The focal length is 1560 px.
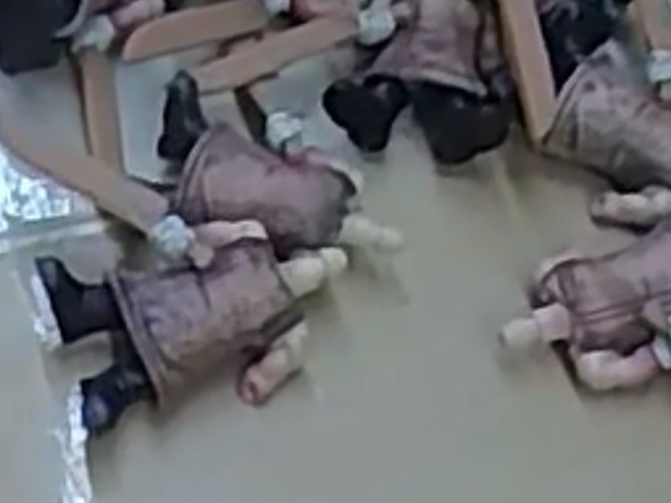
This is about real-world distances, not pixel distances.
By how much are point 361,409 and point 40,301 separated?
0.070 m

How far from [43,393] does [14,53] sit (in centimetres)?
8.9

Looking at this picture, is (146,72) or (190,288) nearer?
(190,288)

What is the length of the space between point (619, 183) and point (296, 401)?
8.9 centimetres

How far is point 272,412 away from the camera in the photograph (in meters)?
0.320

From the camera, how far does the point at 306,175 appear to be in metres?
0.332

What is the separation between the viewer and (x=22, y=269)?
1.081ft

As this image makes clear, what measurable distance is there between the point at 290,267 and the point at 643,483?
0.083 meters

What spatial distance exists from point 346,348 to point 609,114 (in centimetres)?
7.9

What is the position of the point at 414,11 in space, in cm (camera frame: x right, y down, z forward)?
(1.8, -5.5, 36.2)

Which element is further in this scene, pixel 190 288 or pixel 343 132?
pixel 343 132

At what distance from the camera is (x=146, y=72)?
0.362m

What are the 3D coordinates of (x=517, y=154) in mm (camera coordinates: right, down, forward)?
(41, -22, 356)

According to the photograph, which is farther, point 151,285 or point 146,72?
point 146,72

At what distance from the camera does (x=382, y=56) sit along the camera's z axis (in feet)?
1.177

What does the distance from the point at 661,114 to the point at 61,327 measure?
0.138 m

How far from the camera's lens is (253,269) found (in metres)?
0.312

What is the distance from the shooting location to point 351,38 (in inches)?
14.17

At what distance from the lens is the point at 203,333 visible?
1.001 ft

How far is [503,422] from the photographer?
324mm

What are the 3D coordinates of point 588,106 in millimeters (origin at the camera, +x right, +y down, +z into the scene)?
(56, -32, 347)
